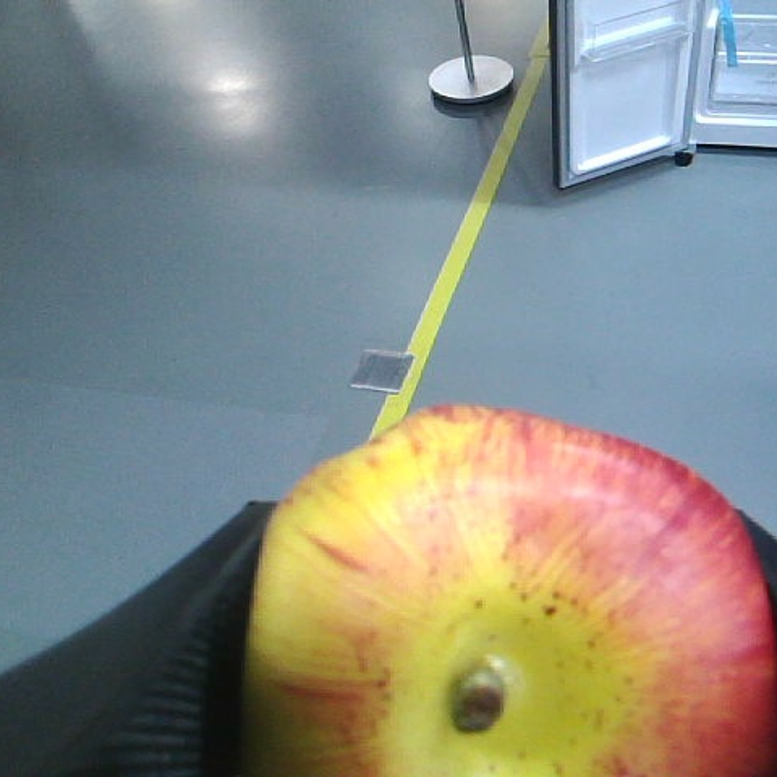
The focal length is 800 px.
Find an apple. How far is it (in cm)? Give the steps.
Position in the image: (517, 551)
Edge pixels: (254, 591), (766, 591)
Apparent size = 766 - 254 = 512 px
True size ~ 5.9 cm
Distance from the camera = focal length * true size / apparent size = 800 * 5.9 / 512 = 9.2 cm
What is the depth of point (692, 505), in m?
0.10
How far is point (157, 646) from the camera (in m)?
0.08
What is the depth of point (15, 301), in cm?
203.9
